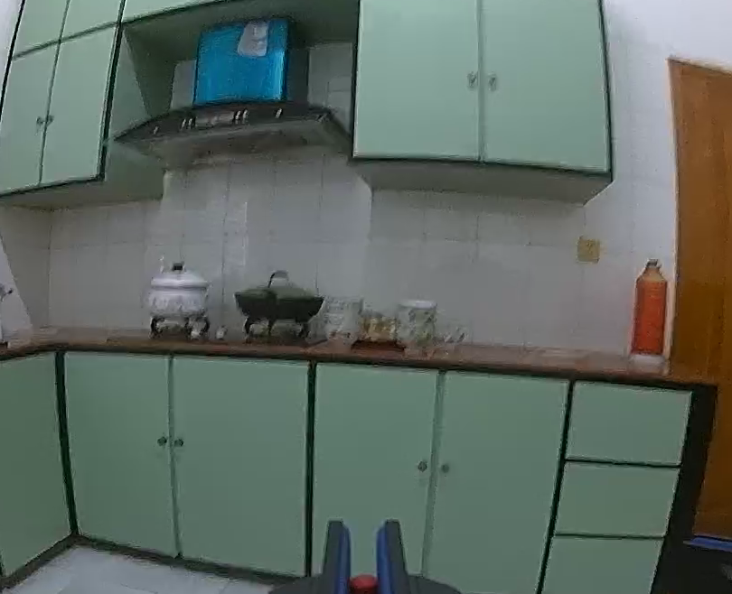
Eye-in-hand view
The camera is separated from the surface at 239,107 by 1.72 metres.
The surface at 399,97 lies at roughly 1.64 metres from the camera.
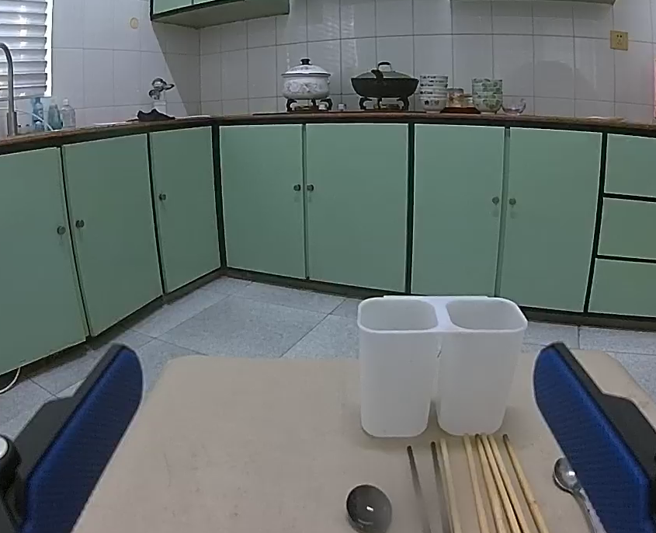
The camera is separated from the surface at 48,167 by 1.34 metres.
The surface at 296,286 lies at roughly 2.25 metres from the camera.
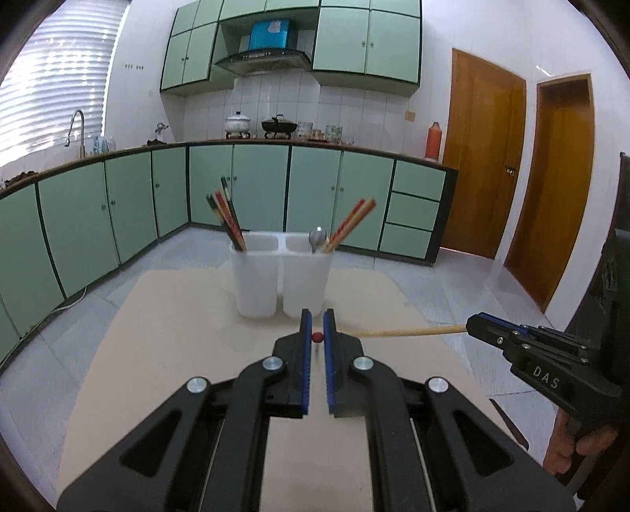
The camera is separated from the surface at 231,90 by 1.96 metres.
The surface at 499,140 lies at roughly 1.63 metres from the camera.
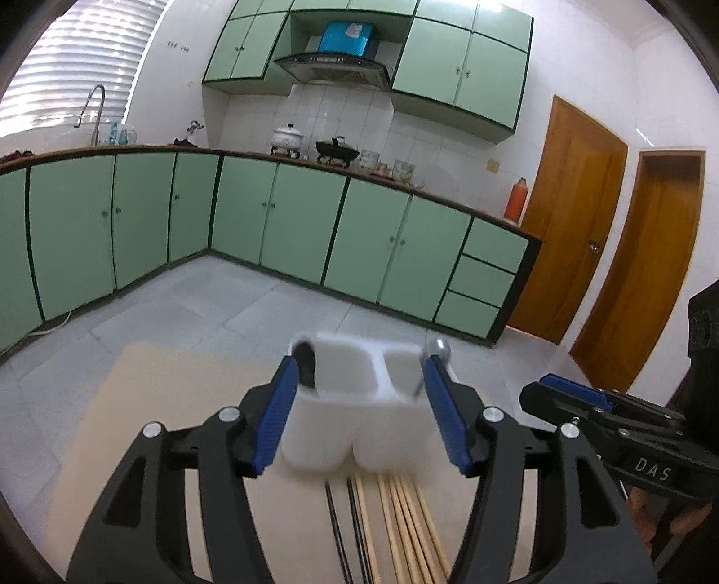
The camera is separated from the surface at 132,387 by 0.24 metres.
The surface at 249,193 lies at roughly 1.64 metres from the camera.
